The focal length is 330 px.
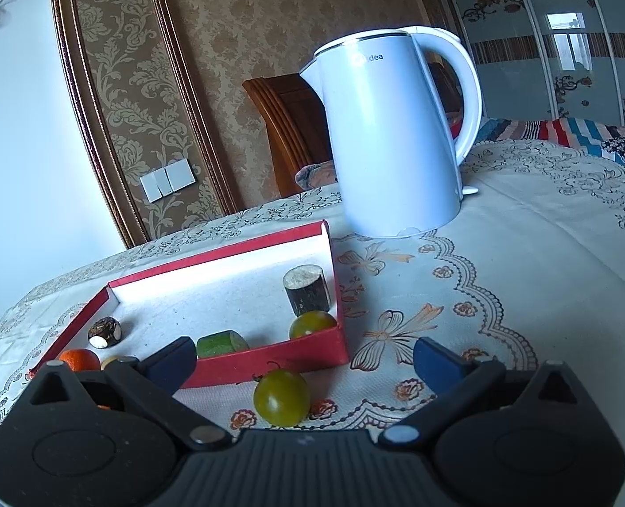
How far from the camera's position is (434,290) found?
25.2 centimetres

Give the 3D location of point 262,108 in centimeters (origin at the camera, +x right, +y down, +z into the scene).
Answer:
(-18.3, -54.4, 114.7)

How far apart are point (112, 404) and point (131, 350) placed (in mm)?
261

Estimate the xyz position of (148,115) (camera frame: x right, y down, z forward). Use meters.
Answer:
(-0.525, -0.447, 0.903)

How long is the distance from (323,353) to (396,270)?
126 mm

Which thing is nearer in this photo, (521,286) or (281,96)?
(521,286)

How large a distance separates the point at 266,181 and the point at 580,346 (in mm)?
1245

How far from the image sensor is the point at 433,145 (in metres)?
0.334

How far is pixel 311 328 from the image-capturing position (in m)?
0.212

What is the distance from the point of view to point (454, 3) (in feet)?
8.144

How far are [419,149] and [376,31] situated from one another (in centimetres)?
13.8

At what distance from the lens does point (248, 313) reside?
298mm

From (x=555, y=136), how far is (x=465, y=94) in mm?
1597

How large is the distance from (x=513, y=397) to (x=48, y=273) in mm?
1185

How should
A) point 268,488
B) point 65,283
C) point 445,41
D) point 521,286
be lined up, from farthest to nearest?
point 65,283 > point 445,41 > point 521,286 > point 268,488

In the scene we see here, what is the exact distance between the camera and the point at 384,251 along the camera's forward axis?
1.107ft

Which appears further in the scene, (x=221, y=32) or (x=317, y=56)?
(x=221, y=32)

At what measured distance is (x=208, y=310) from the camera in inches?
12.67

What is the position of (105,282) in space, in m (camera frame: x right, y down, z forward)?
(-0.379, 0.051, 0.518)

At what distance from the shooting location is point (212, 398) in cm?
21.1

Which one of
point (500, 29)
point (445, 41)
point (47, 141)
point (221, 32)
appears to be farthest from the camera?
point (500, 29)

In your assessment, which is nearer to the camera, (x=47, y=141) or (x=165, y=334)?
(x=165, y=334)

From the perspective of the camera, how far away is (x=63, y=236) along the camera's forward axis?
82.9cm
